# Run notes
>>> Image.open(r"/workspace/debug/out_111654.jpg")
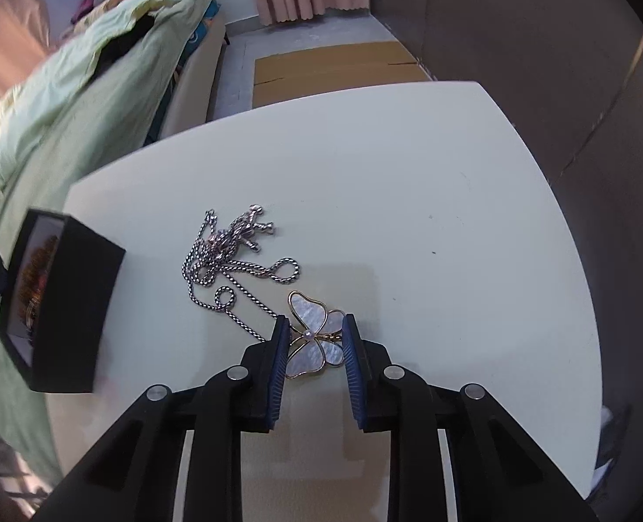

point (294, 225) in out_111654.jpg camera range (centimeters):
15.3
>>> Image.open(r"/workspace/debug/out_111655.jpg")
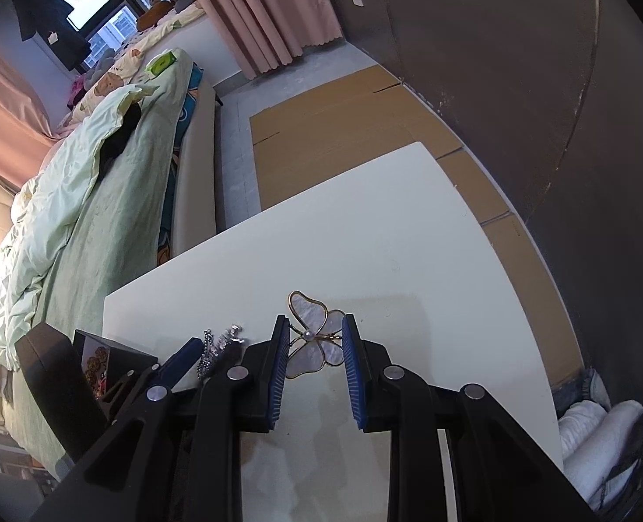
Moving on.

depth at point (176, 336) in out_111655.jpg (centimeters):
23.1
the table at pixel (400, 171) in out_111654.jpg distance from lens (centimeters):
15.6
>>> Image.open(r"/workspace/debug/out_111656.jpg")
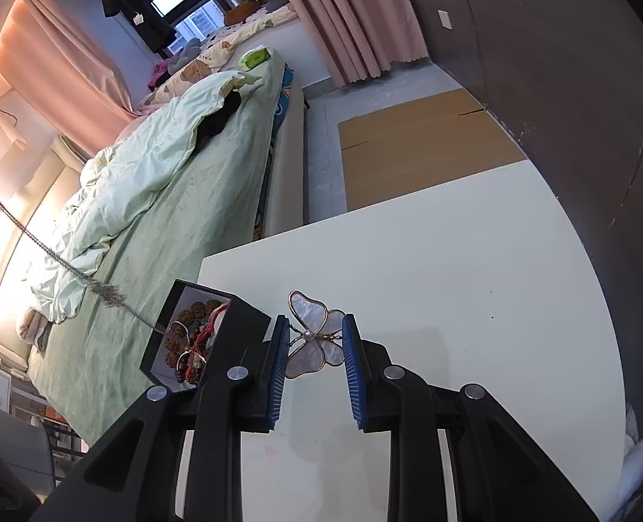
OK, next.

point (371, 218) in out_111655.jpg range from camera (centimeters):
20.8
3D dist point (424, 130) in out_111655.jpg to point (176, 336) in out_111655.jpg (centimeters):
90.2
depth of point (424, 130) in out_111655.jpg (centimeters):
78.4
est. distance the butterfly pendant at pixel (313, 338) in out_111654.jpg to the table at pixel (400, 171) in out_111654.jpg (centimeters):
11.1
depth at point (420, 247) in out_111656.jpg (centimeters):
23.7
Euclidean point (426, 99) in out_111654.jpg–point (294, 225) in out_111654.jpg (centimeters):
14.8
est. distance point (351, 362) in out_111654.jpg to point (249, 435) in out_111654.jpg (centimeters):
7.7
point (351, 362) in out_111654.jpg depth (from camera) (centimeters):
9.3
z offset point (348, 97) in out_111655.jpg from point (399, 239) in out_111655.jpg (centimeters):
77.8
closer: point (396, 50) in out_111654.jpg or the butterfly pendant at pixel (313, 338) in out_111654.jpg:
butterfly pendant at pixel (313, 338) in out_111654.jpg
